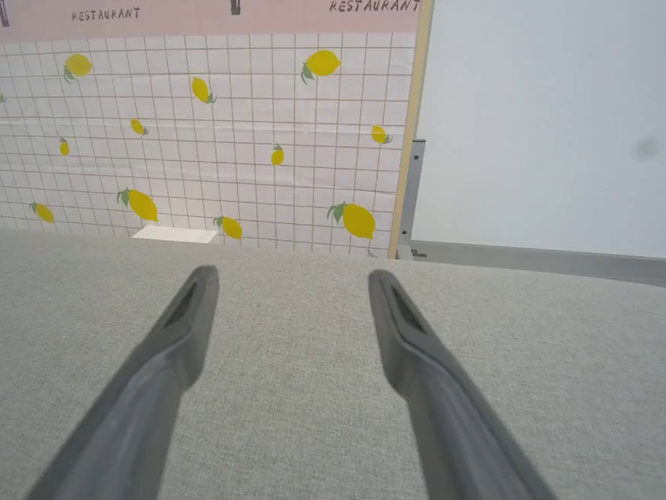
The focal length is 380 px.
The estimated depth of the spot at <26, 442> from the camera is 20 cm.
The camera sees the spot at <430, 422> at a depth of 7 cm.
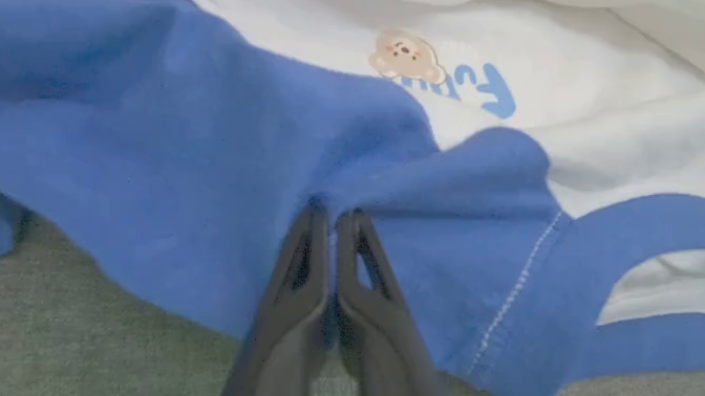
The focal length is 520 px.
The estimated depth of the spot at <333, 246> from the camera is 10 cm.
The camera sees the spot at <256, 97> at a depth of 11 cm.
